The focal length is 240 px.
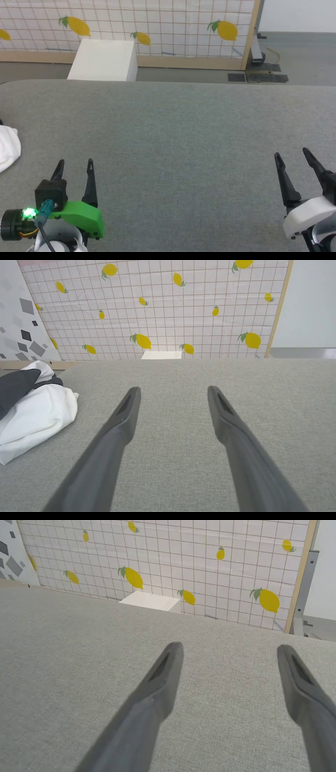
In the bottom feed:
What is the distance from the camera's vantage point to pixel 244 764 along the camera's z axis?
0.730ft

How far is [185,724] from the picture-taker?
26.4cm

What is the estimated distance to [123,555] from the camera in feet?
3.487

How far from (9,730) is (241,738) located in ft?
0.777

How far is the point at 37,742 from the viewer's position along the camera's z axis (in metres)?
0.268

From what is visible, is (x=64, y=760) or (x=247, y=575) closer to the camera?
(x=64, y=760)

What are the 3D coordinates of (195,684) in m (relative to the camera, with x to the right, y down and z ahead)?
(0.035, 0.049, 0.310)

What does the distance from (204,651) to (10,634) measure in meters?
0.315

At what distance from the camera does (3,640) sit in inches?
16.82

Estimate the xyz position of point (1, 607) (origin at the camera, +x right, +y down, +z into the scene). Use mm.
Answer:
(-325, -78, 539)

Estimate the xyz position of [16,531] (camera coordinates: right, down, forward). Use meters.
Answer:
(-0.716, -0.547, 1.253)

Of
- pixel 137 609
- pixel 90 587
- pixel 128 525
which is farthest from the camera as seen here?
pixel 90 587

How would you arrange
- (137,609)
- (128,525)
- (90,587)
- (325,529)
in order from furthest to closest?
1. (90,587)
2. (128,525)
3. (325,529)
4. (137,609)

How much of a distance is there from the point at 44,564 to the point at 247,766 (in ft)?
4.524

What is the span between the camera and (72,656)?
37.7cm

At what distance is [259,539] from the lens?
29.92 inches

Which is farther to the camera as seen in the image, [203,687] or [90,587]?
[90,587]

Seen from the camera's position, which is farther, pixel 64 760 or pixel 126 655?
pixel 126 655

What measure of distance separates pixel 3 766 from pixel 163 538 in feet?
2.847

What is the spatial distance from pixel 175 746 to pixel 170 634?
207 mm

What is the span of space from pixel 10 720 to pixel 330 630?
1.154 meters

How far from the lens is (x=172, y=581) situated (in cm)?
102.1

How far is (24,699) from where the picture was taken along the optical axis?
31.7cm
